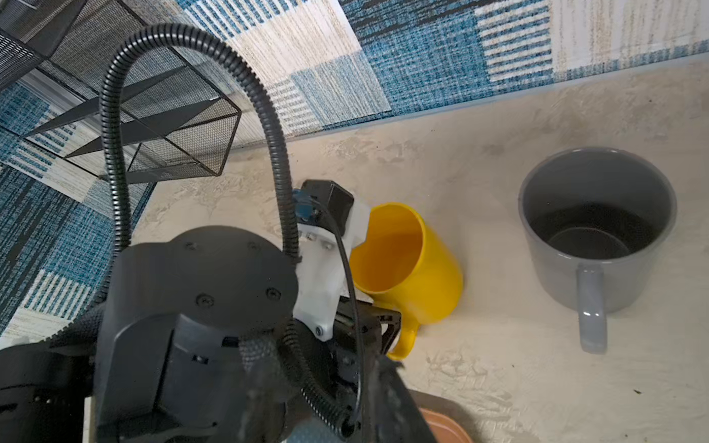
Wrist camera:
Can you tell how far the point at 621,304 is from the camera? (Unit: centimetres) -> The camera is separated from the point at 621,304 by 29.1 centimetres.
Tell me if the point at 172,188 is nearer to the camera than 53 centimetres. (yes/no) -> No
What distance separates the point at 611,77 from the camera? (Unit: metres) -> From the lens, the point at 611,77 is about 0.386 metres away.
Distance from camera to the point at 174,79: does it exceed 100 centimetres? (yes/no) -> No
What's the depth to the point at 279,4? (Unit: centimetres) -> Relative to the camera, the point at 279,4 sits at a depth of 40.8 centimetres.
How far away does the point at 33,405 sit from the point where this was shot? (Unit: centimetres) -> Looking through the camera, the point at 33,405 is about 13.6 centimetres away.
